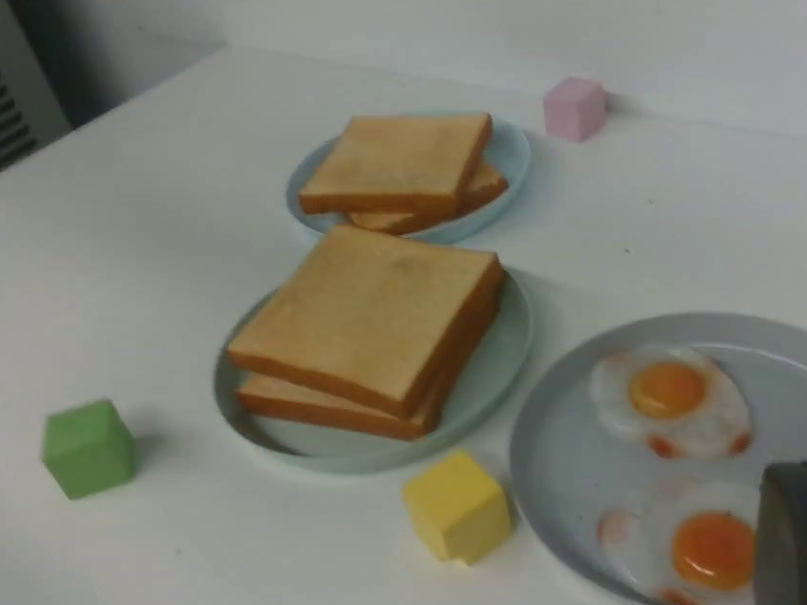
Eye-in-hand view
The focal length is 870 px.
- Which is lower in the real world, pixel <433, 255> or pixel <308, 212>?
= pixel <308, 212>
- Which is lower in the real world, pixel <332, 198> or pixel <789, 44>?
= pixel <332, 198>
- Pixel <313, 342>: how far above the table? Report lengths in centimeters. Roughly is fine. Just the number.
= 4
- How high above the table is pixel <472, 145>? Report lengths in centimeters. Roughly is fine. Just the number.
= 4
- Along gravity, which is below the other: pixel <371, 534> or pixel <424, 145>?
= pixel <371, 534>
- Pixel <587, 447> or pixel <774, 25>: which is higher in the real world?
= pixel <774, 25>
